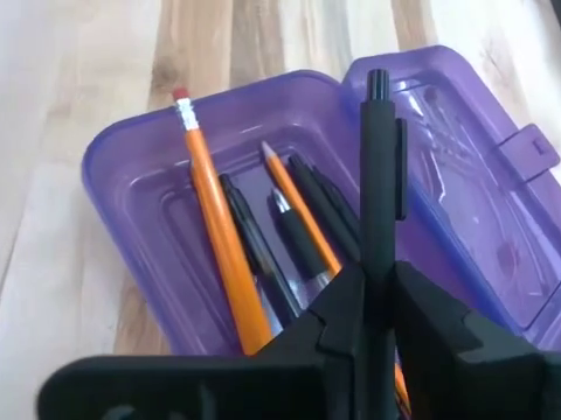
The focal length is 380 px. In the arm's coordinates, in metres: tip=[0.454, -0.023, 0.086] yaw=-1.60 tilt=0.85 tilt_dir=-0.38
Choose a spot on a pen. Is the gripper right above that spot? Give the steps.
Pen: pixel (285, 305)
Spot straight below the gripper: (286, 322)
Offset right in the picture ≈ -0.002 m
Offset up in the picture ≈ 0.007 m
Picture right, in the arm's axes = (cos(yaw), sin(yaw)) = (cos(-1.60), sin(-1.60)) = (-0.029, -1.000)
Picture up, in the arm's axes = (-sin(yaw), cos(yaw)) = (1.000, -0.029)
Move = offset right · picture right + offset up · picture up = -0.002 · (-0.029, -1.000) + 0.007 · (1.000, -0.029) = (0.007, 0.002) m
Target = tip + move = (0.454, -0.023) + (0.007, 0.002) = (0.461, -0.021) m
Length of the move = √(0.007² + 0.002²) = 0.007 m
Lined up (within 0.02 m)? 0.007 < 0.02, so yes
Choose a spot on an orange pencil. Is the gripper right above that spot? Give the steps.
Orange pencil: pixel (251, 324)
Spot straight below the gripper: (286, 322)
Offset right in the picture ≈ -0.021 m
Offset up in the picture ≈ -0.006 m
Picture right, in the arm's axes = (cos(yaw), sin(yaw)) = (cos(-1.60), sin(-1.60)) = (-0.029, -1.000)
Picture up, in the arm's axes = (-sin(yaw), cos(yaw)) = (1.000, -0.029)
Move = offset right · picture right + offset up · picture up = -0.021 · (-0.029, -1.000) + (-0.006) · (1.000, -0.029) = (-0.005, 0.021) m
Target = tip + move = (0.454, -0.023) + (-0.005, 0.021) = (0.449, -0.002) m
Length of the move = √((-0.005)² + 0.021²) = 0.022 m
Lined up (within 0.02 m)? 0.022 ≥ 0.02, so no
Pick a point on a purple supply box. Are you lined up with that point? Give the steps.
Purple supply box: pixel (496, 237)
Spot straight below the gripper: (286, 322)
Offset right in the picture ≈ 0.150 m
Offset up in the picture ≈ 0.067 m
Picture right, in the arm's axes = (cos(yaw), sin(yaw)) = (cos(-1.60), sin(-1.60)) = (-0.029, -1.000)
Picture up, in the arm's axes = (-sin(yaw), cos(yaw)) = (1.000, -0.029)
Move = offset right · picture right + offset up · picture up = 0.150 · (-0.029, -1.000) + 0.067 · (1.000, -0.029) = (0.063, -0.152) m
Target = tip + move = (0.454, -0.023) + (0.063, -0.152) = (0.517, -0.175) m
Length of the move = √(0.063² + (-0.152)²) = 0.165 m
Lined up (within 0.02 m)? 0.165 ≥ 0.02, so no
